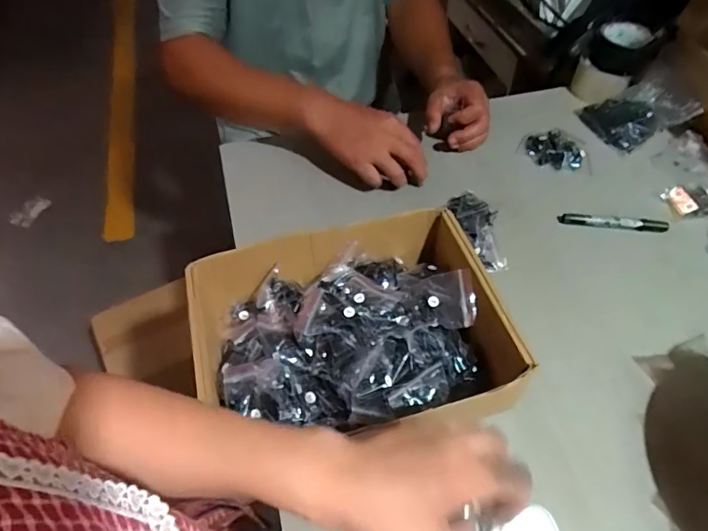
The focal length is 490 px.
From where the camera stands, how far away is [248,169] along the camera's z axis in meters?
0.803

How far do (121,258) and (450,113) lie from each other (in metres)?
1.832

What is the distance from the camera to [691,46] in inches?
29.56

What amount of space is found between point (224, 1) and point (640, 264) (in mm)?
706

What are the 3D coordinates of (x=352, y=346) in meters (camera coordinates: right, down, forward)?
(-0.002, 0.076, 0.461)

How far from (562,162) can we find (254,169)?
0.474 m

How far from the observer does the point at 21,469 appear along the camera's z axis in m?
0.191

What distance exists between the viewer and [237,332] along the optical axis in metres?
0.539

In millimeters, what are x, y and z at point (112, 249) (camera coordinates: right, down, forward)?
(-1028, -68, 2093)

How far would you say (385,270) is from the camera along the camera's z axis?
54.0cm

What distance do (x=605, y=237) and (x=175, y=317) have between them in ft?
3.219

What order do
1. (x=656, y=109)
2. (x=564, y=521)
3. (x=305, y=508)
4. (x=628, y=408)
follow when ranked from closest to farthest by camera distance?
(x=305, y=508)
(x=564, y=521)
(x=628, y=408)
(x=656, y=109)

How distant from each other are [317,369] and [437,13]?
2.428 feet

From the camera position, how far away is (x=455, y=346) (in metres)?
0.513

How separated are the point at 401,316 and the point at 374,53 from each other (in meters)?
0.709

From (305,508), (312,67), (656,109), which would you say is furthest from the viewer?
(312,67)

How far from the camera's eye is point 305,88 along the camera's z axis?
703 millimetres

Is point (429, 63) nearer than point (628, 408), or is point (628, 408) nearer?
point (628, 408)

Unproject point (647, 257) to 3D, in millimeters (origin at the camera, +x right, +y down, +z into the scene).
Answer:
(382, -11, 642)

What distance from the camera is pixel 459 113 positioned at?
0.698m

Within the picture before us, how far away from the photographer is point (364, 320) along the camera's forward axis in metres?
0.464

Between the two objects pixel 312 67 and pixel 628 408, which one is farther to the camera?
pixel 312 67

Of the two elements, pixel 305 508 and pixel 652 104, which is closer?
pixel 305 508
